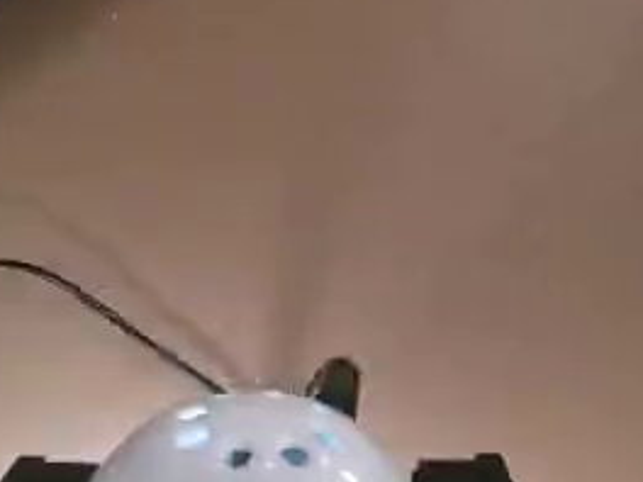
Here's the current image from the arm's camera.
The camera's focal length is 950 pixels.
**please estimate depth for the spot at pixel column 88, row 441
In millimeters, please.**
468 millimeters

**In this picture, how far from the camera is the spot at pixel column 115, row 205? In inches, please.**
20 inches

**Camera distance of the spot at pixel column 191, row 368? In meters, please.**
0.49 meters

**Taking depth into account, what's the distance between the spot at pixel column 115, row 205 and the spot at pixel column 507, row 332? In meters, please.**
0.23 meters

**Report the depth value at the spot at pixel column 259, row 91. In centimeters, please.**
54 centimeters

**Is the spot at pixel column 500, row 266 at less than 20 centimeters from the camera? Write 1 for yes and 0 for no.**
0

